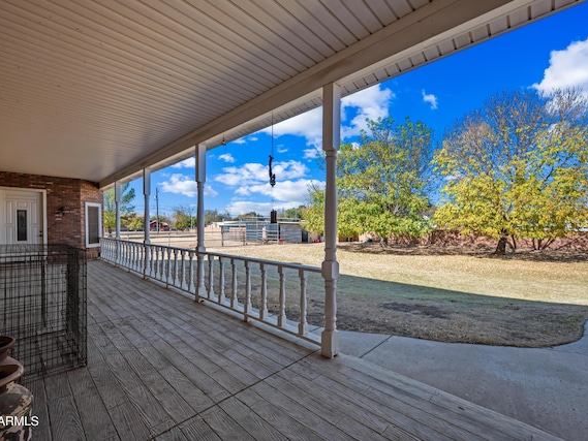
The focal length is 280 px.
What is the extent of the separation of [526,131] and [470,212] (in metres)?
3.14

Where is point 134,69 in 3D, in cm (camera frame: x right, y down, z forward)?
(-147, -140, 260)

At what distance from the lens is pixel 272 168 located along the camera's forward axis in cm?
379

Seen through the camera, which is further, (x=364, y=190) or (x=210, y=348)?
(x=364, y=190)

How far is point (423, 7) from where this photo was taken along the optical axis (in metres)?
1.83

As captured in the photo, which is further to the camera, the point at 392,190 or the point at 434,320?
the point at 392,190

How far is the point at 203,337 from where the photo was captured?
286 cm

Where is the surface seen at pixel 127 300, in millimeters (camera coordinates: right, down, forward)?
(-2522, 1206, 4258)

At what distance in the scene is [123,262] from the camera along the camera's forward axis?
7.06 m

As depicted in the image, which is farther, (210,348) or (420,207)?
(420,207)

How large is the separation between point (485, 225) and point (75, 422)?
11407 millimetres

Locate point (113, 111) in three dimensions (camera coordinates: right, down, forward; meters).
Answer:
(-2.27, -1.37, 3.52)

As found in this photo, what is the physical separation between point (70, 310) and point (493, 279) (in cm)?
900

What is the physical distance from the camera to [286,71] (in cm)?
265

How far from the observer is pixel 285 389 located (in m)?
1.95

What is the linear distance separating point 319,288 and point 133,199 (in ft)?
64.5

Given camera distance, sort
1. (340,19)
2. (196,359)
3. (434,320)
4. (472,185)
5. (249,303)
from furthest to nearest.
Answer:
1. (472,185)
2. (434,320)
3. (249,303)
4. (196,359)
5. (340,19)

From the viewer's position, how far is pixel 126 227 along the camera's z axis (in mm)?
23036

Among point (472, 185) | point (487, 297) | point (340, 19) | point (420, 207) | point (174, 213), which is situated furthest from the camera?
point (174, 213)

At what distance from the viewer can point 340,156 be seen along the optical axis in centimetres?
1300

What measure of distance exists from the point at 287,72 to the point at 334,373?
2.67 metres

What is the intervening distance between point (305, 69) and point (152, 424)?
2.91m

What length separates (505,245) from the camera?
448 inches
